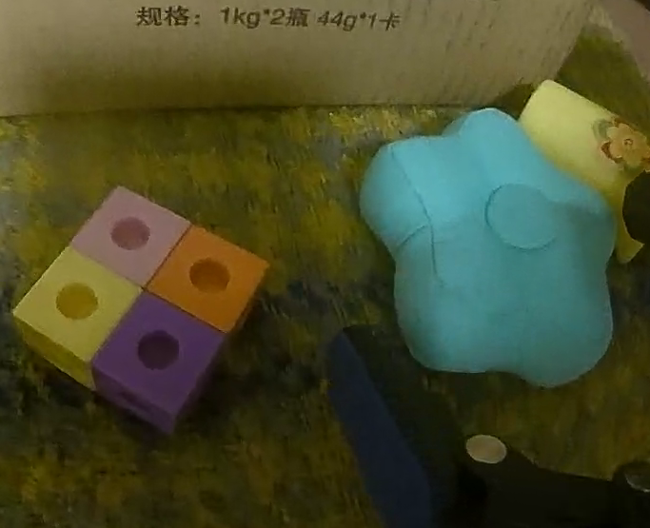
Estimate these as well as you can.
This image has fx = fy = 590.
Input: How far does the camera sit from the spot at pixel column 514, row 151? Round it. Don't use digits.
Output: sixteen centimetres
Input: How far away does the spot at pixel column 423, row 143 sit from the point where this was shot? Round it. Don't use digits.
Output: fifteen centimetres
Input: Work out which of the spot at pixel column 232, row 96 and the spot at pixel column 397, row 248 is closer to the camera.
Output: the spot at pixel column 397, row 248
